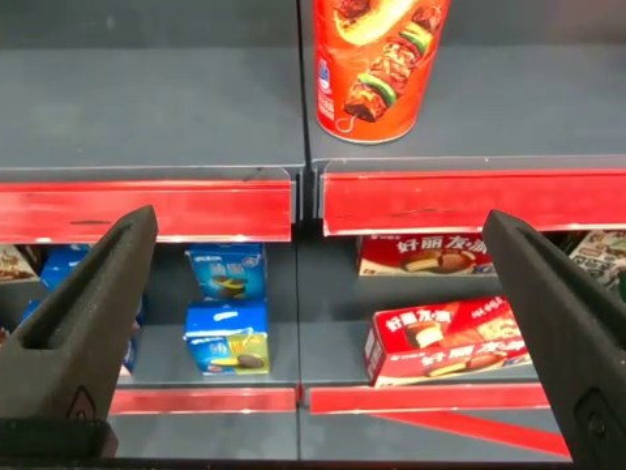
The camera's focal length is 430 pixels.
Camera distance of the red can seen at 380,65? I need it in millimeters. ~237mm
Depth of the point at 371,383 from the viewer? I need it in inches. ~23.5in
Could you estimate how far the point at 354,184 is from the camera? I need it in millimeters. ~263mm
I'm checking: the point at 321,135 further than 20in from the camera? no
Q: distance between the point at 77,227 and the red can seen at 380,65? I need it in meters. ~0.208m
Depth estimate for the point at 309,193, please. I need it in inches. ~10.8in
